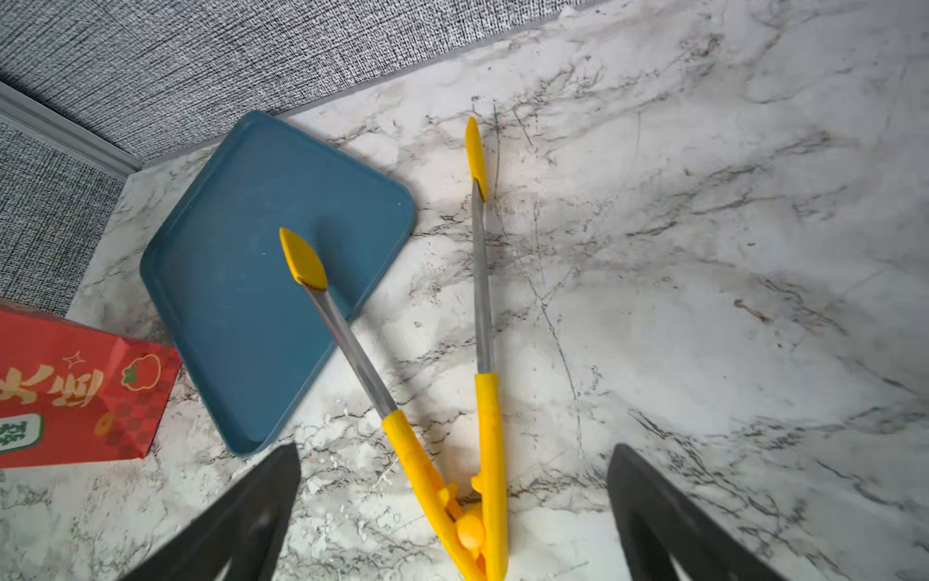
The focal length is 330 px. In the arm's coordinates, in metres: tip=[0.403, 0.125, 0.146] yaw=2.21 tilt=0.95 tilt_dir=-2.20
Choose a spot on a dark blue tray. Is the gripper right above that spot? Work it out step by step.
Dark blue tray: pixel (247, 328)
Going straight down, the gripper lands at: (532, 453)
Offset right in the picture ≈ -0.285 m
Offset up in the picture ≈ 0.103 m
Picture right, in the arm's axes = (cos(yaw), sin(yaw)) = (cos(2.21), sin(2.21)) = (-0.597, 0.803)
Picture up, in the arm's axes = (-sin(yaw), cos(yaw)) = (-0.803, -0.597)
Move = offset right × picture right + offset up × picture up = -0.285 × (-0.597, 0.803) + 0.103 × (-0.803, -0.597) = (0.087, -0.290) m
Goal = tip + move = (0.403, 0.125) + (0.087, -0.290) = (0.490, -0.165) m
Distance to move = √(0.087² + (-0.290)²) = 0.303 m
Lined up (within 0.02 m)? 0.303 ≥ 0.02, so no
